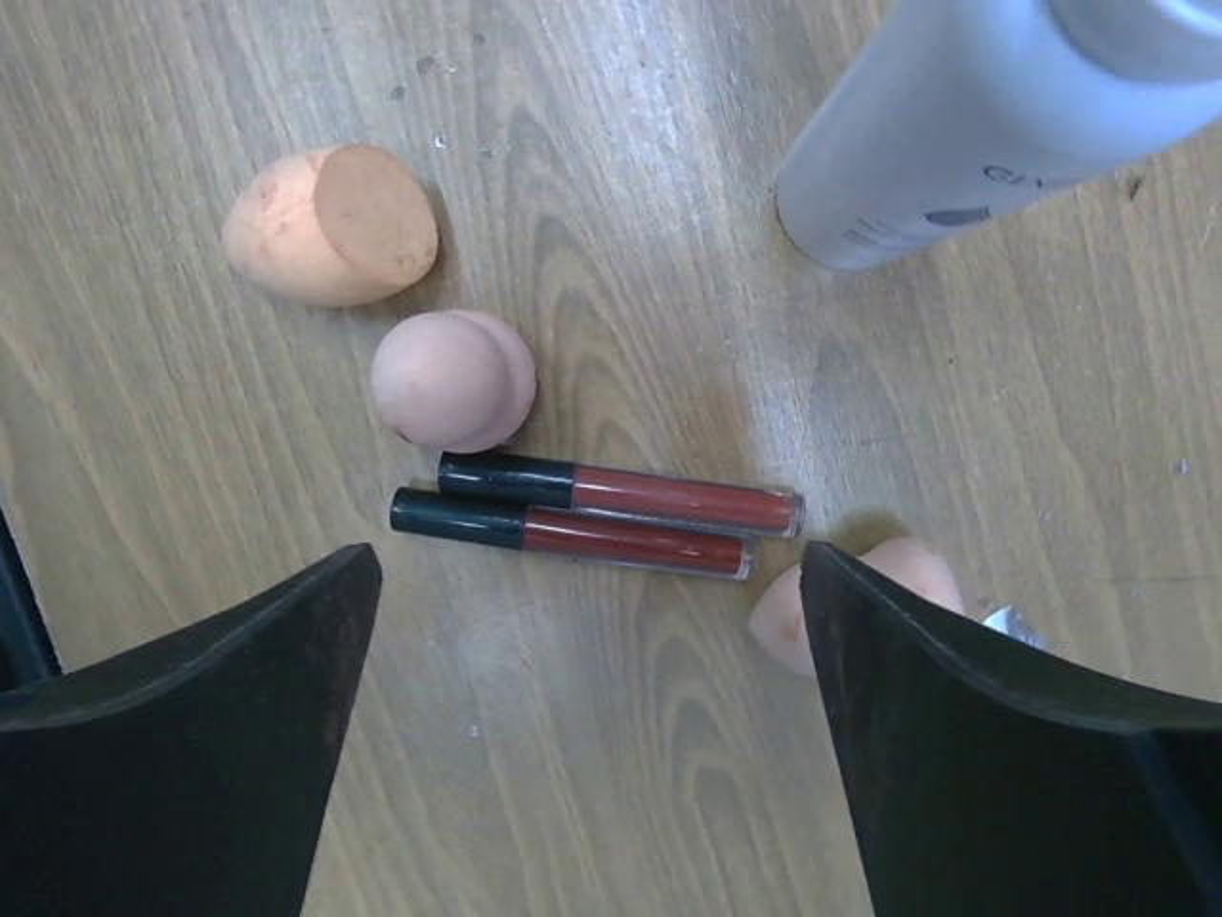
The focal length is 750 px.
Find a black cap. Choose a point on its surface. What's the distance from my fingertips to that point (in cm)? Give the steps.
Where the fingertips would meet: pixel (585, 561), depth ~ 14.9 cm
Black cap: pixel (430, 514), depth ~ 21.3 cm
Forward = object depth - fingertip depth = 21.3 - 14.9 = 6.4 cm
Right of the fingertips ~ -4.7 cm
Down from the fingertips ~ -0.5 cm
Distance = sqrt(forward**2 + right**2 + down**2) = sqrt(6.4**2 + (-4.7)**2 + (-0.5)**2) = 8.0 cm
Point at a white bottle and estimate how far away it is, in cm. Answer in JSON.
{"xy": [978, 106], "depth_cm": 9.9}
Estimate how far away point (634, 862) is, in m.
0.24
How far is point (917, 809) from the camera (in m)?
0.09
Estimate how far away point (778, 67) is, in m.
0.21
